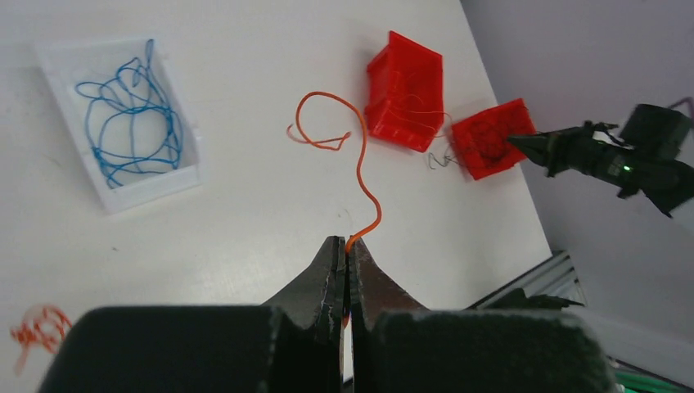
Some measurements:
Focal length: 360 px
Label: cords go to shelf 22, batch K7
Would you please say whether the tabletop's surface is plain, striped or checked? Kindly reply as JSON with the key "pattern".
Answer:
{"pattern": "plain"}
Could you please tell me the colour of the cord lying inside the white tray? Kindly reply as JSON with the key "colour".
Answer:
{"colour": "blue"}
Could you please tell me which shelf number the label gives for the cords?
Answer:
The label says the cords go to shelf 22.
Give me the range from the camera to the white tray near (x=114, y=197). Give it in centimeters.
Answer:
39.2 centimetres
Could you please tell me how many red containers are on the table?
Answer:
Two red containers.
